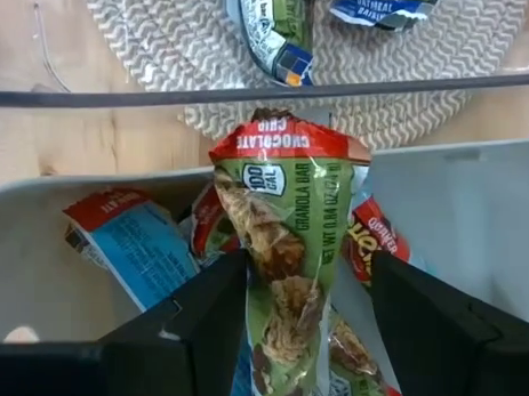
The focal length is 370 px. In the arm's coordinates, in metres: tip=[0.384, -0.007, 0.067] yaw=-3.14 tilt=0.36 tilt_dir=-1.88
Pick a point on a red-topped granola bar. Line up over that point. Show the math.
Red-topped granola bar: pixel (287, 239)
Spot straight below the gripper: (309, 265)
Gap right in the picture ≈ -0.009 m
Gap up in the picture ≈ 0.010 m
Picture right, in the arm's axes = (cos(yaw), sin(yaw)) = (cos(-3.14), sin(-3.14)) = (-1.000, -0.002)
Picture up, in the arm's axes = (-sin(yaw), cos(yaw)) = (0.002, -1.000)
Move = gap right · picture right + gap up · picture up = -0.009 · (-1.000, -0.002) + 0.010 · (0.002, -1.000) = (0.009, -0.010) m
New position = tip + move = (0.384, -0.007) + (0.009, -0.010) = (0.393, -0.017) m
Length of the move = √(0.009² + (-0.010)²) = 0.013 m
Lined up to begin with (within 0.02 m)? 0.013 < 0.02, so yes
